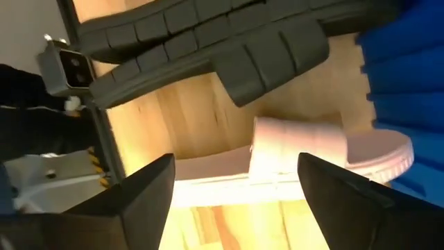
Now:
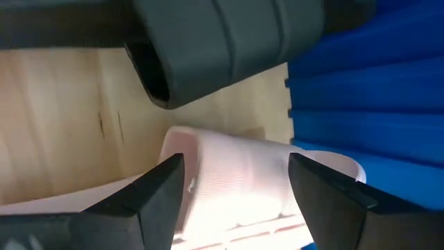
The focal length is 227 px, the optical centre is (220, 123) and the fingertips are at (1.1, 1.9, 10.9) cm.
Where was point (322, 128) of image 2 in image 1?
[396, 109]
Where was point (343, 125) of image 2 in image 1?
[410, 105]
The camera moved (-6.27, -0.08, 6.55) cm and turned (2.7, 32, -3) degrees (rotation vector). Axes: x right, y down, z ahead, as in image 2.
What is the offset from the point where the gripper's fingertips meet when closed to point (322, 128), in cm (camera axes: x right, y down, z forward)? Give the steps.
Same point in image 1: (396, 109)
Lens distortion: small
Without the rotation = (396, 109) rotated by (-2.7, -32, 3) degrees = (243, 126)
Parallax in x = 243 − 322 = -79 px
Pixels from centre = 243 − 220 = 23 px
Depth = (focal length × move right − pixels from centre × move ahead) ÷ parallax = (227 × (-6.27) − 23 × 6.55) ÷ (-79) = (-1423.29 − 150.65) ÷ (-79) = -1573.94 ÷ (-79) = 19.9 cm
Right of the camera = (x − centre x) × depth ÷ focal length = (322 − 220) × 19.9 ÷ 227 = 8.9 cm
Down from the camera = (y − centre y) × depth ÷ focal length = (128 − 123) × 19.9 ÷ 227 = 0.4 cm
Offset = (right, down, depth) − fingertips = (8.9, 0.4, 19.9) − (1.1, 1.9, 10.9) = (7.8, -1.5, 9.0) cm
Between the fingers? no
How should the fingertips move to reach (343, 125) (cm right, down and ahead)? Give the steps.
Same point in image 1: (410, 105)
Lens distortion: small
Without the rotation = (410, 105) rotated by (-2.7, -32, 3) degrees = (252, 124)
Parallax in x = 252 − 343 = -91 px
Pixels from centre = 252 − 220 = 32 px
Depth = (focal length × move right − pixels from centre × move ahead) ÷ parallax = (227 × (-6.27) − 32 × 6.55) ÷ (-91) = (-1423.29 − 209.6) ÷ (-91) = -1632.89 ÷ (-91) = 17.9 cm
Right of the camera = (x − centre x) × depth ÷ focal length = (343 − 220) × 17.9 ÷ 227 = 9.7 cm
Down from the camera = (y − centre y) × depth ÷ focal length = (125 − 123) × 17.9 ÷ 227 = 0.2 cm
Offset = (right, down, depth) − fingertips = (9.7, 0.2, 17.9) − (1.1, 1.9, 10.9) = (8.6, -1.7, 7.0) cm
Between the fingers? no
